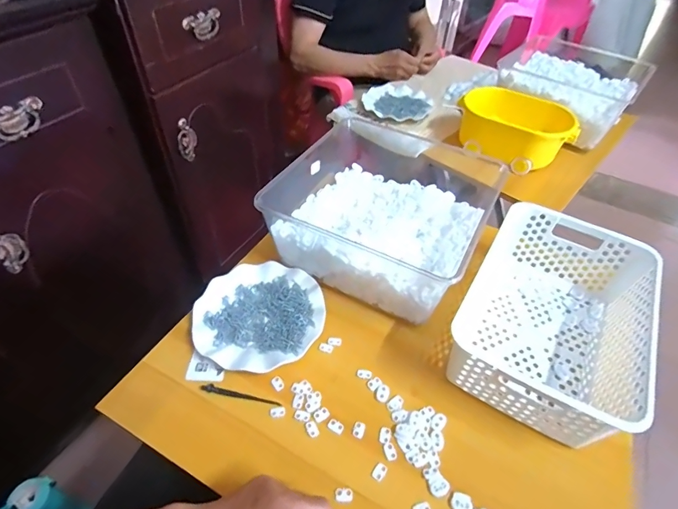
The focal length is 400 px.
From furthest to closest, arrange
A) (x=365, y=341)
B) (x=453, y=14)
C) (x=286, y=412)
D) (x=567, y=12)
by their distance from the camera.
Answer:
(x=453, y=14) → (x=567, y=12) → (x=365, y=341) → (x=286, y=412)

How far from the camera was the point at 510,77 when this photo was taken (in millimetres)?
922

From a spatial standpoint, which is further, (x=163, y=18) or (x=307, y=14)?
(x=307, y=14)

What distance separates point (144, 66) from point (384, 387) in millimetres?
628

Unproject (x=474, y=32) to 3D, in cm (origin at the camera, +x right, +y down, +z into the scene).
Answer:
(84.2, -137.9, 246.8)

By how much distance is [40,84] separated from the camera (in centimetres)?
55.8

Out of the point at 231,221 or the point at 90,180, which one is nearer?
the point at 90,180

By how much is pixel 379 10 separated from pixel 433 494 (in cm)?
125.6

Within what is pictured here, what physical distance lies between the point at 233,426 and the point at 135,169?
0.533m

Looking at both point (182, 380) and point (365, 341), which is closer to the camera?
point (182, 380)

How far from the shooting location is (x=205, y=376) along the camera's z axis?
526mm

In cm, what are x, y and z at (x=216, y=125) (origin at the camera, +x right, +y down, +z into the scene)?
(-26.4, -27.7, 85.3)

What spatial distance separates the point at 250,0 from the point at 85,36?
0.350 meters

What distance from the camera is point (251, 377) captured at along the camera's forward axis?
52.5 centimetres

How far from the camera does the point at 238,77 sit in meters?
0.850

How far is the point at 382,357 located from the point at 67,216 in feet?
1.956

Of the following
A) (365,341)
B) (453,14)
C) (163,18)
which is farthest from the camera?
(453,14)

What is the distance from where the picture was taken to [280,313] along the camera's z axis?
57.9 cm

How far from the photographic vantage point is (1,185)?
1.899 ft

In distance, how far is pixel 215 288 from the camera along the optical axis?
60.2 cm

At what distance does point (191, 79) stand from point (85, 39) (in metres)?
0.188

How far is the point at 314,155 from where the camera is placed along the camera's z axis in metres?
0.656

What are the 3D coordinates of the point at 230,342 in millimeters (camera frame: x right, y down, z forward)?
(-150, 121, 546)
